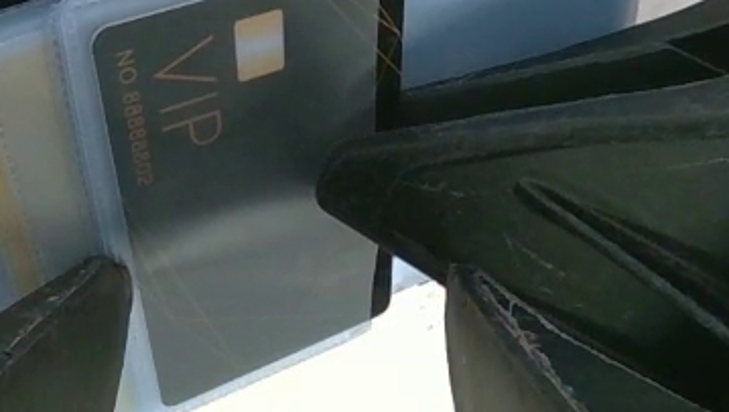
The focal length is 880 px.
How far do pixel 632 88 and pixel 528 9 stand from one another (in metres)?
0.03

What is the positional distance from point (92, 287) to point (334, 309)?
0.07 m

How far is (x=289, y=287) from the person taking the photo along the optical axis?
0.18 metres

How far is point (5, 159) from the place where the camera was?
128 millimetres

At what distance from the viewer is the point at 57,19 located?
0.12 m

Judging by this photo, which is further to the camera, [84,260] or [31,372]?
[84,260]

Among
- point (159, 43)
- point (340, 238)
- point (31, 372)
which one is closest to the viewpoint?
point (31, 372)

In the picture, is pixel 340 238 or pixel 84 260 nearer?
pixel 84 260

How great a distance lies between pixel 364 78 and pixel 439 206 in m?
0.03

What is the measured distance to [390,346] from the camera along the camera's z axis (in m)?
0.24

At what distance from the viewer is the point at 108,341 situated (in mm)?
136

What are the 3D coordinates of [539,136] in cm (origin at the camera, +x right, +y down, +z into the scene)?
(2.8, -1.1, 14.2)

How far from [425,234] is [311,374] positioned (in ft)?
0.27

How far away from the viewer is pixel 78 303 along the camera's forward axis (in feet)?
0.40

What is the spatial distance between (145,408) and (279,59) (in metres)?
0.08

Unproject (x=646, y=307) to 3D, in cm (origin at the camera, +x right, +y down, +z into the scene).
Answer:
(4.6, 1.7, 14.8)

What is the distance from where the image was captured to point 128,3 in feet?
0.41

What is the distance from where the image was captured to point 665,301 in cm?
14.6

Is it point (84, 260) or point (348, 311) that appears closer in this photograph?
point (84, 260)

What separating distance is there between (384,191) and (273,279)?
0.03 meters

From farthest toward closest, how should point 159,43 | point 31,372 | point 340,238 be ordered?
point 340,238 → point 159,43 → point 31,372

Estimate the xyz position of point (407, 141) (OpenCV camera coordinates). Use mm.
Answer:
(7, -11, 150)

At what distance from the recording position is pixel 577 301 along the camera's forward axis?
15.1 centimetres
